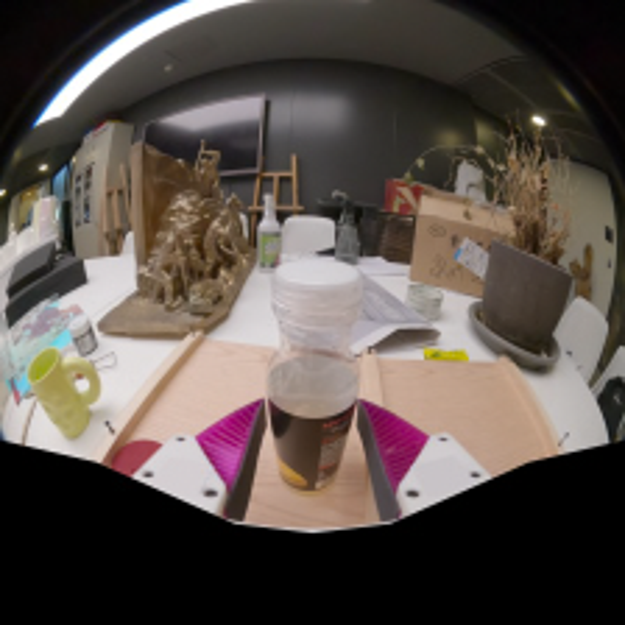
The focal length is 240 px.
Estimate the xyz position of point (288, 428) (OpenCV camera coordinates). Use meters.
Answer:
(-0.014, 0.065, 0.124)

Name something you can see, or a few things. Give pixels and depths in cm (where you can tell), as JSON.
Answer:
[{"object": "tan wooden board", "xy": [475, 405], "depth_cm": 25.9}, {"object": "dark bowl", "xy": [523, 302]}, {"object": "green cup", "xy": [62, 392]}, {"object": "clear plastic bottle", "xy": [313, 378]}, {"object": "white table", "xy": [154, 350], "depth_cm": 34.1}, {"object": "spray bottle", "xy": [272, 230], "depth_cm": 65.0}]

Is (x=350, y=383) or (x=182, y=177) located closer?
(x=350, y=383)

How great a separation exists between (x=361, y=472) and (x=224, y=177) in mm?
2564

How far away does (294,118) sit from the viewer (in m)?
1.779

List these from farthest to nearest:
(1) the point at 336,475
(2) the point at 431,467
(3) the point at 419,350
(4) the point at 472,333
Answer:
(4) the point at 472,333 > (3) the point at 419,350 > (1) the point at 336,475 > (2) the point at 431,467

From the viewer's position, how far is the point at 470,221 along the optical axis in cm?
56.2

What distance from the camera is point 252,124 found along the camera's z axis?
5.687 ft

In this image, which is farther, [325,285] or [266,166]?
[266,166]

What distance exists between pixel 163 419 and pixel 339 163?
2.344m

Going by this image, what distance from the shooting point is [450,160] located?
1825 millimetres

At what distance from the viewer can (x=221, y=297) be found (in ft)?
1.475

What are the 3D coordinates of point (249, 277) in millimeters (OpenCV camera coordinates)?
(-183, -95, 672)

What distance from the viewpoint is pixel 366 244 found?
2041 mm

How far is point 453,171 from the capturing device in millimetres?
1859

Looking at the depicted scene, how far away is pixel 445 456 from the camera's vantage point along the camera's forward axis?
77 mm

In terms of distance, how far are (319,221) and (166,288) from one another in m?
1.329

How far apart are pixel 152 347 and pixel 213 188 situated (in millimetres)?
447
